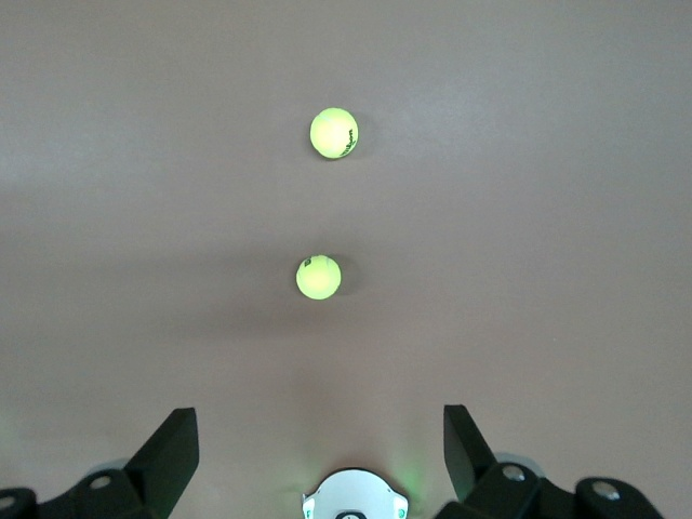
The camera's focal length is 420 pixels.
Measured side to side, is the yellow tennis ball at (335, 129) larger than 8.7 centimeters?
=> no
